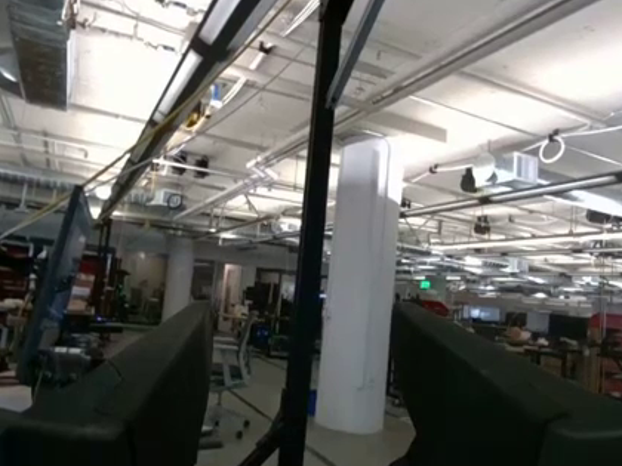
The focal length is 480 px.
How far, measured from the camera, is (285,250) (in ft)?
15.073

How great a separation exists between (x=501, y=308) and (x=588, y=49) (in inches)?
112.87

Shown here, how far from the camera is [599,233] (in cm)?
459.5

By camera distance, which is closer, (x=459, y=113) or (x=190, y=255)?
(x=459, y=113)

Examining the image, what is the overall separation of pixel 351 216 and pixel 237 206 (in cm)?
153.2

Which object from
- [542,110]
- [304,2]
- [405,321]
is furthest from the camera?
[542,110]

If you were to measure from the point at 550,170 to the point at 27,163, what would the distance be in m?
4.516

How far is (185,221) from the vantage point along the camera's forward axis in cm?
443.1

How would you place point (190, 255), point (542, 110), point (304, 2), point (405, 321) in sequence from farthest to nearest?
1. point (190, 255)
2. point (542, 110)
3. point (304, 2)
4. point (405, 321)

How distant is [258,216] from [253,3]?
320.8 centimetres

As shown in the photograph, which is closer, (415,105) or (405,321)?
(405,321)

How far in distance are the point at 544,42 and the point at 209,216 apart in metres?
3.020

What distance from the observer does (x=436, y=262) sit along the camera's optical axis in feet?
16.273

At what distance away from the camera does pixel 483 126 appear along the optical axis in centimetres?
340.0

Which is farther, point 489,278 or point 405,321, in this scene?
point 489,278

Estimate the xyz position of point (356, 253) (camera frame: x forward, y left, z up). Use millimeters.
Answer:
(3286, -292, -140)

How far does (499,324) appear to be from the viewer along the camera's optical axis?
15.744ft

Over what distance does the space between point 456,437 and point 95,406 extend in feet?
0.182

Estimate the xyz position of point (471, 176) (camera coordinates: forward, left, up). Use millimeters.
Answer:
(3859, -1225, 434)

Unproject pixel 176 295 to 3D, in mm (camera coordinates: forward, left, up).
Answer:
(4345, 1251, -577)

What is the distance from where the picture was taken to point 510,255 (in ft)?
16.196

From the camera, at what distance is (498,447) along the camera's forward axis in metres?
0.068

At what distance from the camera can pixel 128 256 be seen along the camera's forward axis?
428.0cm
